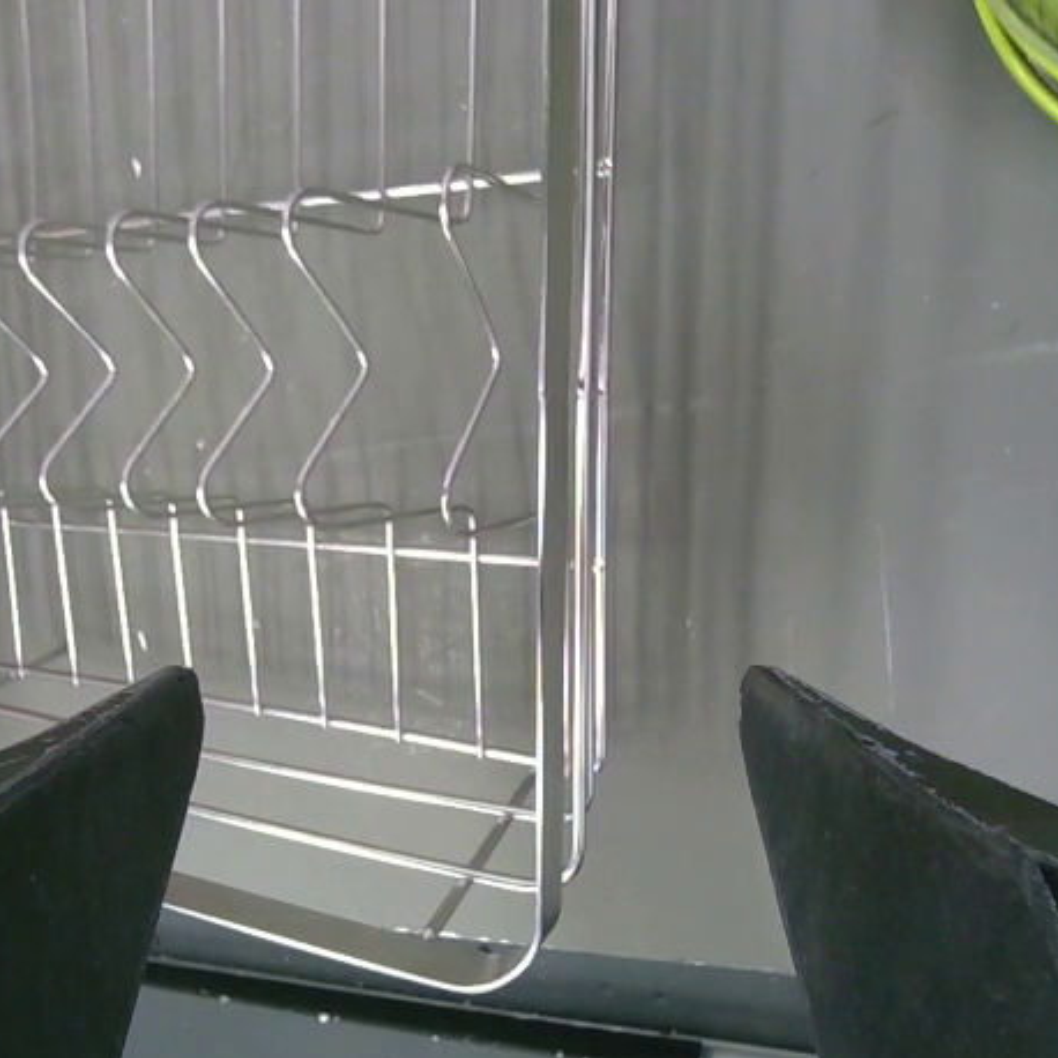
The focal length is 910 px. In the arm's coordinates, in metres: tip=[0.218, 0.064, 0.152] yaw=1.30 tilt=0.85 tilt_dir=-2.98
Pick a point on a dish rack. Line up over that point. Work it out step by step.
Dish rack: at (206, 306)
Spot straight below the gripper: (545, 646)
Offset right in the picture ≈ -0.178 m
Offset up in the picture ≈ 0.091 m
Picture right, in the arm's axes = (cos(yaw), sin(yaw)) = (cos(1.30), sin(1.30)) = (0.267, 0.964)
Picture up, in the arm's axes = (-sin(yaw), cos(yaw)) = (-0.964, 0.267)
Move = offset right · picture right + offset up · picture up = -0.178 · (0.267, 0.964) + 0.091 · (-0.964, 0.267) = (-0.135, -0.147) m
New position = tip + move = (0.218, 0.064) + (-0.135, -0.147) = (0.083, -0.083) m
Length of the move = √((-0.135)² + (-0.147)²) = 0.200 m
Lined up already (within 0.02 m)? 0.200 ≥ 0.02, so no
